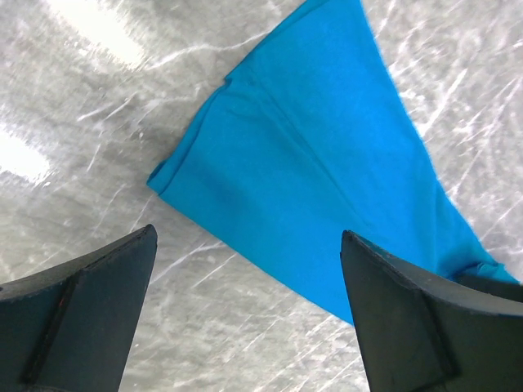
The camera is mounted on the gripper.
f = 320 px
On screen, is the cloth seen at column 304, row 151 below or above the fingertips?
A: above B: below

A

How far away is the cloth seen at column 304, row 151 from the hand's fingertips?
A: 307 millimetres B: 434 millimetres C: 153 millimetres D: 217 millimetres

C

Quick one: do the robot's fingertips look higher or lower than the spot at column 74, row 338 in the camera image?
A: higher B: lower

A

